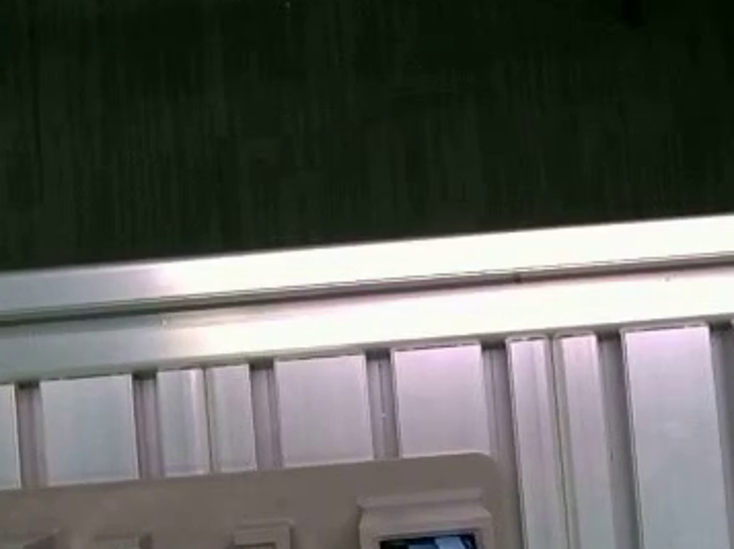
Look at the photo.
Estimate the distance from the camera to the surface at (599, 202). It's 43.4 inches away.
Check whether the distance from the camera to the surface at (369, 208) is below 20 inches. No
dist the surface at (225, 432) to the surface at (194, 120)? It's about 36.0 inches.
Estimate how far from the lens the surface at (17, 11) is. 45.6 inches.
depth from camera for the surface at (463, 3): 45.0 inches.
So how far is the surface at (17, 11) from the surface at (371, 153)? Straight line: 20.2 inches.
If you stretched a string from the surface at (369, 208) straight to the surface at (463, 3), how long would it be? About 12.3 inches, straight-line.
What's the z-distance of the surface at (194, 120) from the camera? 44.5 inches from the camera.
